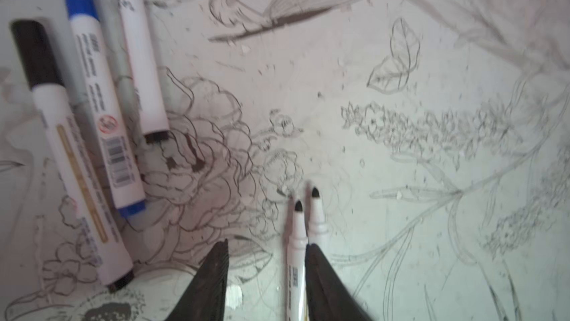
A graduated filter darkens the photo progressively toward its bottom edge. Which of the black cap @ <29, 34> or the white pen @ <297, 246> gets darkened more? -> the white pen
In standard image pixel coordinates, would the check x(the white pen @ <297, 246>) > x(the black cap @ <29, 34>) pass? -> yes
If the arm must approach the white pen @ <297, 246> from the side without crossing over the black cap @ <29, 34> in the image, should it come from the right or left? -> right
